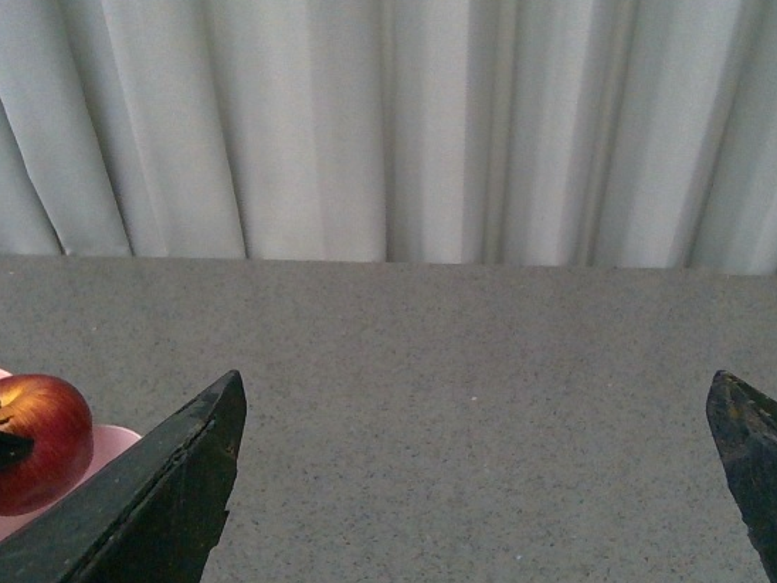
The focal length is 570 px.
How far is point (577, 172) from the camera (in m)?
0.654
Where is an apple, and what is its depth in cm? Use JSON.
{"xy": [41, 407], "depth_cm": 28.7}
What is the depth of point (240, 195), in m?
0.669
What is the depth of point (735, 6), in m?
0.550
